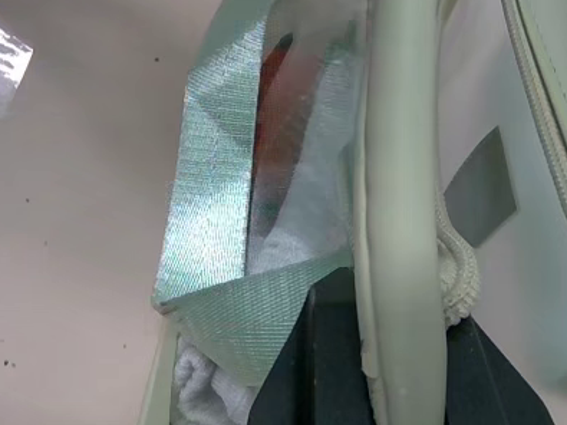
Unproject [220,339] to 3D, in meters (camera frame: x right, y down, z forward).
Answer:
(-0.015, 0.030, 0.132)

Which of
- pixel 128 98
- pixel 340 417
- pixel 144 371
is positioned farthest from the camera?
pixel 128 98

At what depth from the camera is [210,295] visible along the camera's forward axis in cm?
12.8

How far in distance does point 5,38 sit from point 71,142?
0.170ft

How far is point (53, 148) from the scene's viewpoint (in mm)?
210

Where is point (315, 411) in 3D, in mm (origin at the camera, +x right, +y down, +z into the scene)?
(3, 22, 61)

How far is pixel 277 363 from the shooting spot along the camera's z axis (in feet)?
0.229

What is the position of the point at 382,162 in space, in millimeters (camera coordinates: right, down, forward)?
(12, -6, 67)

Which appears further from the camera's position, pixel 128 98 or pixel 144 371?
pixel 128 98

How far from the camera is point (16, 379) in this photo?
16.9cm

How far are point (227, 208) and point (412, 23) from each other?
0.074 m

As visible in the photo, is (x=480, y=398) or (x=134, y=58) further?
(x=134, y=58)

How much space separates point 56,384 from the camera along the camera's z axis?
0.172 meters

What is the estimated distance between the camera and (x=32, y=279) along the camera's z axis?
0.185 m

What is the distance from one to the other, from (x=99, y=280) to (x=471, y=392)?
0.508ft

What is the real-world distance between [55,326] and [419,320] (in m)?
0.148

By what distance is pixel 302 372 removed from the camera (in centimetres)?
6.8

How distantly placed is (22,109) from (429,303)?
0.193 metres

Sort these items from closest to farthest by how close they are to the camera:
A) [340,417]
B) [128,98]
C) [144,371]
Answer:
[340,417] → [144,371] → [128,98]

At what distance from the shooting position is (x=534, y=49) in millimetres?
119

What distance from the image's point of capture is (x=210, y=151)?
14.4 cm

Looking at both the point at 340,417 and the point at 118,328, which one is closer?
the point at 340,417
